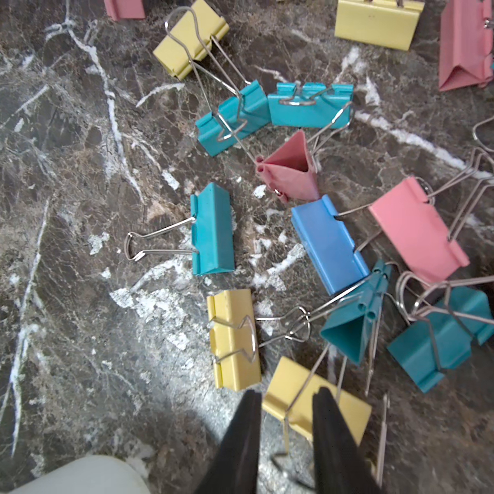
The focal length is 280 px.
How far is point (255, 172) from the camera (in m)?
0.188
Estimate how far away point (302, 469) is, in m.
0.153
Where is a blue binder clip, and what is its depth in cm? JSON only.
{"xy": [305, 105], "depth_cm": 17.1}
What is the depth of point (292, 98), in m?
0.169
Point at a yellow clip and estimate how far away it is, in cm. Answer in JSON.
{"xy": [380, 23], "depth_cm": 17.5}
